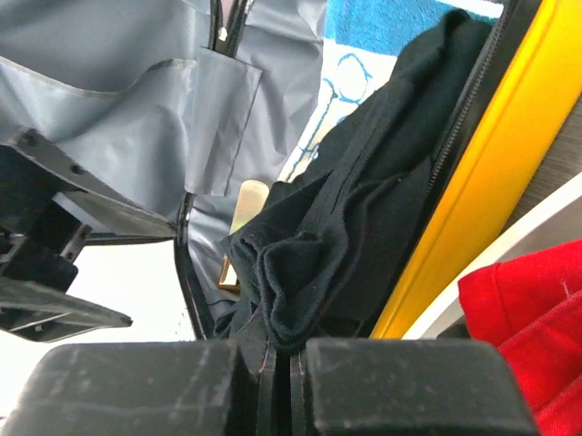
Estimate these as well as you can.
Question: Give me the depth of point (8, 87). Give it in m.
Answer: 0.447

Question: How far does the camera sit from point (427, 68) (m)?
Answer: 0.210

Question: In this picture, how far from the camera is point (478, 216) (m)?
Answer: 0.219

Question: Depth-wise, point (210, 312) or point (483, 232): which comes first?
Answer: point (483, 232)

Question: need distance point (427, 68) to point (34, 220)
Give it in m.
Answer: 0.278

